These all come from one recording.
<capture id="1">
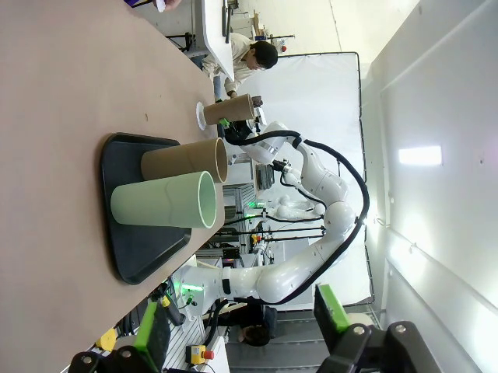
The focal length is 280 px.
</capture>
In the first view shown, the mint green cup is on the left.
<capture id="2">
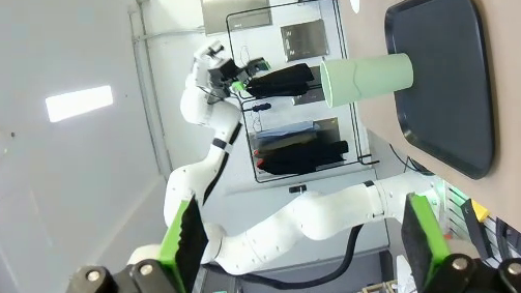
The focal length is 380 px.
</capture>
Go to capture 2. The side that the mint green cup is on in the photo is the right.
